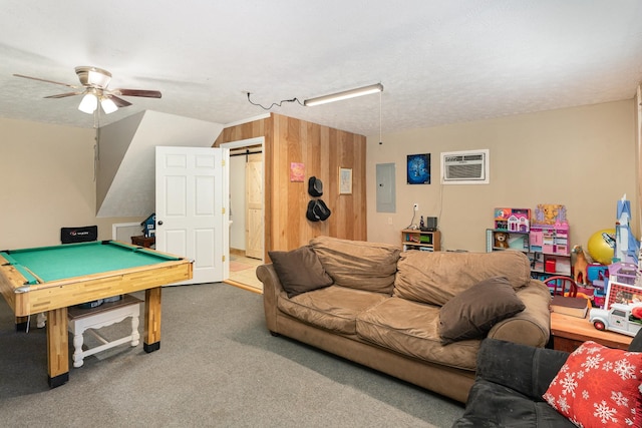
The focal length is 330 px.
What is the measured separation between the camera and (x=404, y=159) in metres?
5.79

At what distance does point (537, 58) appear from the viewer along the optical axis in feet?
9.16

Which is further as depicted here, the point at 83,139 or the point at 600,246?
the point at 83,139

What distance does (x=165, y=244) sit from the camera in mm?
4730

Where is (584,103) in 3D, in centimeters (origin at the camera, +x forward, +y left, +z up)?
(414, -331, 139)

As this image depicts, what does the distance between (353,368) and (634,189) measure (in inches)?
159

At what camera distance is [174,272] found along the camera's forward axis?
8.77ft

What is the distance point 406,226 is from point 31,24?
17.1ft

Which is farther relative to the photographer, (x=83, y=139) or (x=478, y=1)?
(x=83, y=139)

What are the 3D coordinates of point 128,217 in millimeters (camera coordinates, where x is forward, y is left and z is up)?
(5828, 3399, -53)

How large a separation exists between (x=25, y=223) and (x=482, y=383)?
612 centimetres

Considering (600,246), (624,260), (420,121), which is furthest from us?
(420,121)

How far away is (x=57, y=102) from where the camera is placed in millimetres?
3914

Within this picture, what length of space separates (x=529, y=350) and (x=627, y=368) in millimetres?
419

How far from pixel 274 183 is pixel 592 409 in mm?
3922

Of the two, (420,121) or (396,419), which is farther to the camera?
(420,121)

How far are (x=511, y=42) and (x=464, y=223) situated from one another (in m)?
3.18

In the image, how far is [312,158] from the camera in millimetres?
5164

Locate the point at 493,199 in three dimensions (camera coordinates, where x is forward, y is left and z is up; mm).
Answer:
(4949, -2585, 211)

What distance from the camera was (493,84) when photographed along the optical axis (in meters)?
3.44

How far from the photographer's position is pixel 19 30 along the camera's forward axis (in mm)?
2256

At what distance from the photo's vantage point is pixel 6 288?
221 centimetres

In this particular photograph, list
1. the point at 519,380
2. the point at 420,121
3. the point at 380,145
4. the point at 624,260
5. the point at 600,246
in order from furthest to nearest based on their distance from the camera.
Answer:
1. the point at 380,145
2. the point at 420,121
3. the point at 600,246
4. the point at 624,260
5. the point at 519,380
